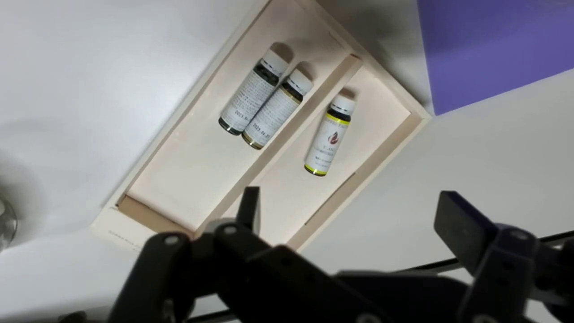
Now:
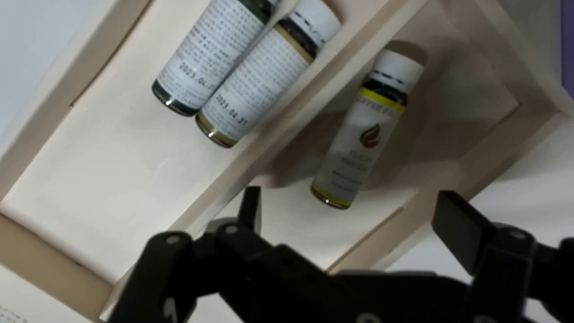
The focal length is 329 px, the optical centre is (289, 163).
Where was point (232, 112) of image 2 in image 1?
[262, 132]
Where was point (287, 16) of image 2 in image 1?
[286, 81]
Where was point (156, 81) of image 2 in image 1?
[220, 119]
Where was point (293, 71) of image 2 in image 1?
[292, 109]
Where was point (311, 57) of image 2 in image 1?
[300, 102]
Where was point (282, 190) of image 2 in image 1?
[288, 168]
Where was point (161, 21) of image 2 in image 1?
[219, 86]
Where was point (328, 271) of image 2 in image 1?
[316, 212]
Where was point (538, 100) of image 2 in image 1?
[415, 113]
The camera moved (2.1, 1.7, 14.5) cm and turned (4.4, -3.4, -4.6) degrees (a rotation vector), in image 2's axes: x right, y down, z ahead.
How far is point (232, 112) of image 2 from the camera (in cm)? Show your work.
Same point in image 1: (262, 132)
Lens distortion: small
Corrected for the turn = (262, 132) rotated by (-4.4, 3.4, 4.6) degrees = (283, 156)
Shift in x = 283 - 232 = 51 px
Pixels from centre = 283 - 289 = -6 px
Depth = (focal length * move right - pixels from centre * move ahead) / shift = (329 * 2.1 - (-6) * 14.5) / 51 = (690.9 - (-87)) / 51 = 777.9 / 51 = 15.3 cm
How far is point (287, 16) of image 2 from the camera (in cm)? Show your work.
Same point in image 1: (286, 81)
Lens distortion: small
Corrected for the turn = (286, 81) rotated by (-4.4, 3.4, 4.6) degrees = (311, 108)
Shift in y = 108 - 16 = 92 px
Pixels from centre = 108 - 163 = -55 px
Depth = (focal length * move down - pixels from centre * move ahead) / shift = (329 * 1.7 - (-55) * 14.5) / 92 = (559.3 - (-797.5)) / 92 = 1356.8 / 92 = 14.7 cm
